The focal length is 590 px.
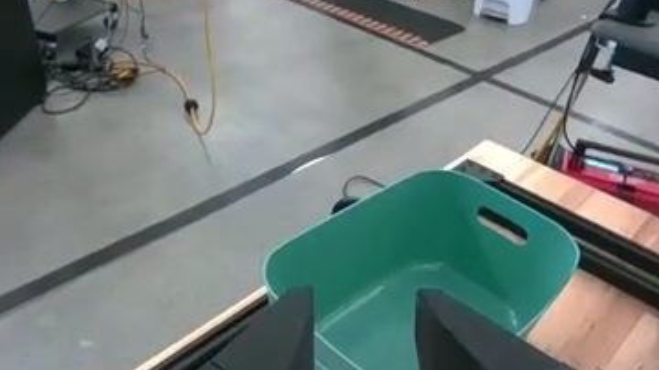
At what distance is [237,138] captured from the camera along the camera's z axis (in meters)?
2.570

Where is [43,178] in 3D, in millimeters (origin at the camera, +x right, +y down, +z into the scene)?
(-1080, -24, 2197)

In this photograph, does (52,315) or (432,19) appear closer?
(52,315)

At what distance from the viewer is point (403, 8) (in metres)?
4.130

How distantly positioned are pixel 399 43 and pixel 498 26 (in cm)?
79.7

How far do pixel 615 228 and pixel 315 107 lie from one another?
7.158 ft

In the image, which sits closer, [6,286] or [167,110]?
[6,286]

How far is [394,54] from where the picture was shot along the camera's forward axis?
3467mm

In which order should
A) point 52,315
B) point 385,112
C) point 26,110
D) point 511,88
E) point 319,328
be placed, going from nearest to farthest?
point 319,328 → point 52,315 → point 26,110 → point 385,112 → point 511,88

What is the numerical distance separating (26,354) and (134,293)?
0.338 m

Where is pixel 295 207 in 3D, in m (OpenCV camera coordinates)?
(-0.127, 0.086, 2.192)

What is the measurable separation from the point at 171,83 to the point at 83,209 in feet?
3.486

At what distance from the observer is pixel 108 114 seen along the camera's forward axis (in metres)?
2.632

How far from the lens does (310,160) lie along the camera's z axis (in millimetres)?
2467

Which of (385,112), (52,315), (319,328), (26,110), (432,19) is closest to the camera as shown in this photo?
(319,328)

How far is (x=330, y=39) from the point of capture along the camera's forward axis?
11.738 ft

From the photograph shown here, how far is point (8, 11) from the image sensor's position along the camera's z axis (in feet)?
7.685

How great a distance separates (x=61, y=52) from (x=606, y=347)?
3044 mm

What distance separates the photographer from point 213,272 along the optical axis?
73.74 inches

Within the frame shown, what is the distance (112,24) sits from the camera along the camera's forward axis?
3.371m

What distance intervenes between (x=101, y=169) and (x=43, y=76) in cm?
71.8

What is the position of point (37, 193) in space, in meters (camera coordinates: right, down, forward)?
(-1.064, 0.030, 2.120)
